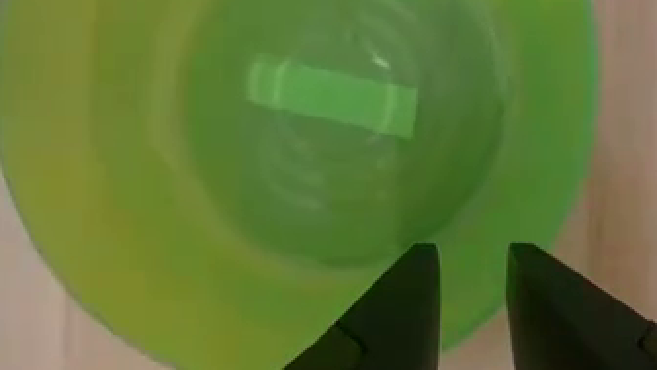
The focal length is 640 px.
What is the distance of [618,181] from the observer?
14.1 centimetres

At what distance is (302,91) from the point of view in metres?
0.165

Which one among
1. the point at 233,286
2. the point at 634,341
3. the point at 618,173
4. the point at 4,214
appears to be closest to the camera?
the point at 634,341

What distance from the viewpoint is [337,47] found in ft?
0.532

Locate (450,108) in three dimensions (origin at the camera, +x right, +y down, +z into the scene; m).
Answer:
(0.030, -0.019, 0.154)

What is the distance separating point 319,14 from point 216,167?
48 mm

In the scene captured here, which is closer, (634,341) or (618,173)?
(634,341)

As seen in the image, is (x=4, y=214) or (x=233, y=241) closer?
(x=233, y=241)

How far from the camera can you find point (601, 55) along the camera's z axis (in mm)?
142

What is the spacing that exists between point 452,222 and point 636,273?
0.045 meters

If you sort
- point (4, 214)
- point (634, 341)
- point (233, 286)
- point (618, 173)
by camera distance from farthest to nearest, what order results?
1. point (4, 214)
2. point (233, 286)
3. point (618, 173)
4. point (634, 341)

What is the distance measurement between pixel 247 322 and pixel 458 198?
60mm

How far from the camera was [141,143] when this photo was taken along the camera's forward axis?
17.4 centimetres

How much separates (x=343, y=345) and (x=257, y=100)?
10.8 cm

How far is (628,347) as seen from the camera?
0.067 meters

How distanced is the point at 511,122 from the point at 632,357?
0.092 metres

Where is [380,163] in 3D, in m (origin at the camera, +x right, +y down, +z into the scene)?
(0.013, -0.005, 0.160)

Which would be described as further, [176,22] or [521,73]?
[176,22]

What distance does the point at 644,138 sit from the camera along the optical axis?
139mm

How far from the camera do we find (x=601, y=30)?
14.2 centimetres

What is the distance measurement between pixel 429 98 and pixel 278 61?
0.133 feet

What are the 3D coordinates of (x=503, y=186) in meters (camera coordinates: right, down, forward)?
(0.042, 0.000, 0.149)

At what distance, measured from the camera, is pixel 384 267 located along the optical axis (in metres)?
0.160
